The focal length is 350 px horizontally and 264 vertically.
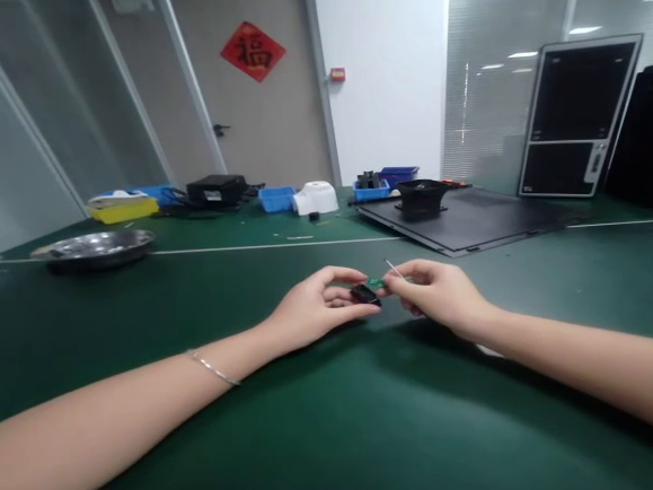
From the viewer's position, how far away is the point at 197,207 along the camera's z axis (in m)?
1.10

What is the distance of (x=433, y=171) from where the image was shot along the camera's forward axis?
2781 millimetres

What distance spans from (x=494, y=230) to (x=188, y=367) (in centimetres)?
59.0

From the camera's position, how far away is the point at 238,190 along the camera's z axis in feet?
3.77

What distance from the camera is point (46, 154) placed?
2.23 meters

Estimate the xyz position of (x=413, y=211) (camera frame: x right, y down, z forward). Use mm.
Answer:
(188, -94, 751)

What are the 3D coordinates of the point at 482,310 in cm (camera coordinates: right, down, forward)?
(13.5, 7.5, 28.6)

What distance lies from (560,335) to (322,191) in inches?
29.86

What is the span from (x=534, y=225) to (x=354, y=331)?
50.8 cm

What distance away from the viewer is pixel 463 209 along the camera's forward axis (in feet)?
2.61

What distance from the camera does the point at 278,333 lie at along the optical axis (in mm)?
314

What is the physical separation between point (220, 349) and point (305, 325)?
0.249 feet

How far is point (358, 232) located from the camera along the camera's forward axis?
73.2cm

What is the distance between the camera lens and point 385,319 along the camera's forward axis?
0.38 meters

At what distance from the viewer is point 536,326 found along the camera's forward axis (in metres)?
0.26

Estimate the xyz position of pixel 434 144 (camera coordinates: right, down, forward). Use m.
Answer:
(0.831, -1.000, 2.687)
